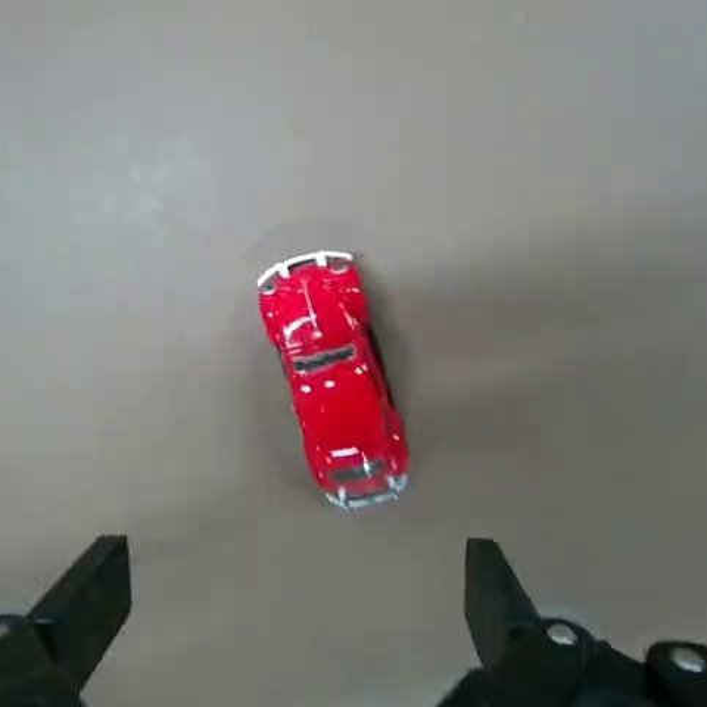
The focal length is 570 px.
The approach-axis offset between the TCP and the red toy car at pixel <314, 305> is 91 mm.
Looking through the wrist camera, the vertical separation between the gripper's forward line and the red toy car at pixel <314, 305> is 63 mm up.
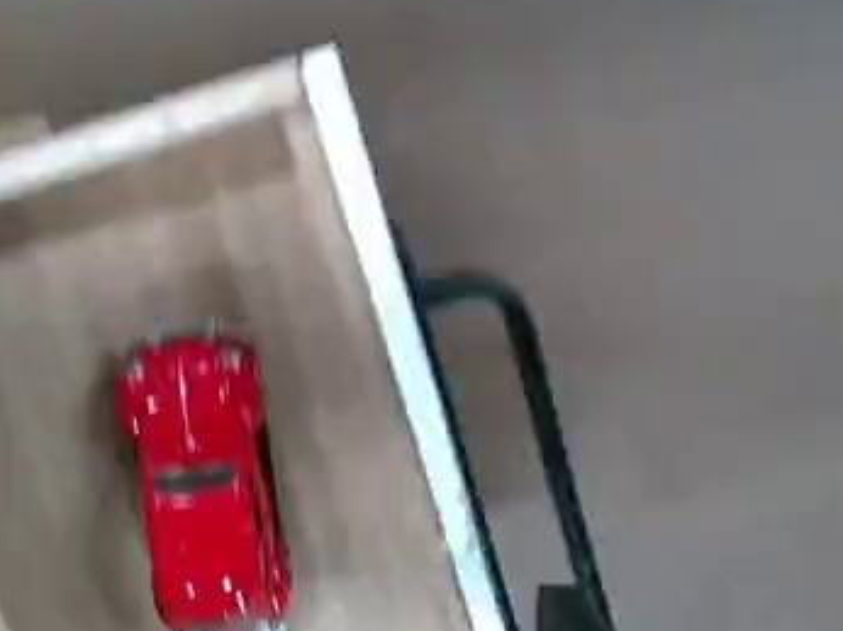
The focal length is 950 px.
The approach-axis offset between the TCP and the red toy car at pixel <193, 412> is 133 mm.
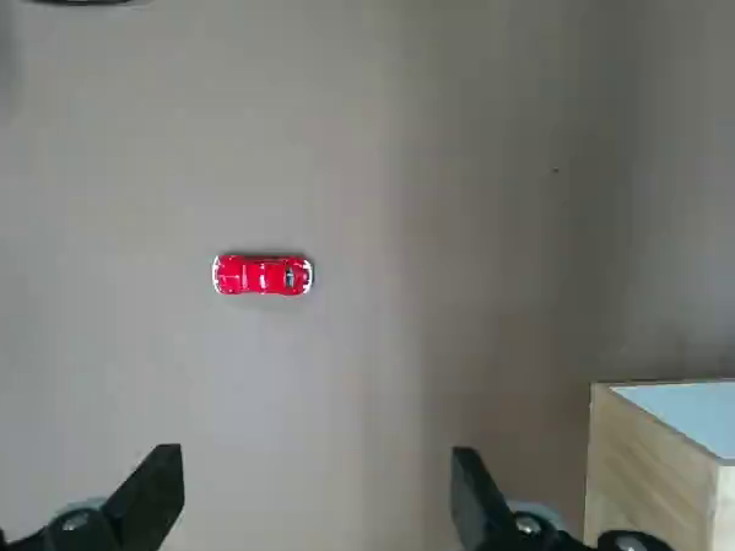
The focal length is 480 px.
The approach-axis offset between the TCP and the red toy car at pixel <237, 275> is 404 mm.
